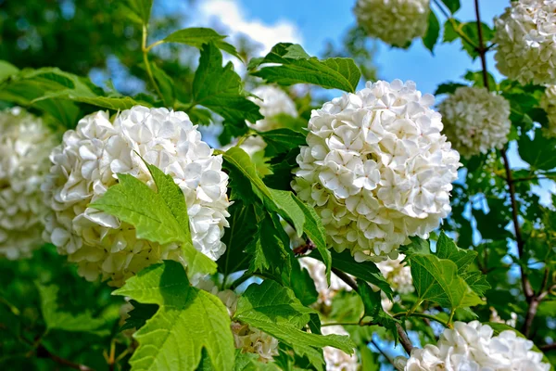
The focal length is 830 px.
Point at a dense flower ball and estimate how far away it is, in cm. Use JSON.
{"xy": [119, 156], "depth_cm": 35.5}
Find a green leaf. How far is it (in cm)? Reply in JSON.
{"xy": [155, 214], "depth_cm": 32.0}
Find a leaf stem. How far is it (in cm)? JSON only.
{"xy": [147, 62], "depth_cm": 47.6}
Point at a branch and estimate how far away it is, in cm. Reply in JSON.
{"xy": [398, 326], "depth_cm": 37.3}
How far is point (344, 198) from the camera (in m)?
0.348
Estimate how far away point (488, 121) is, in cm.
50.6
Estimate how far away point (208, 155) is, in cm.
35.7
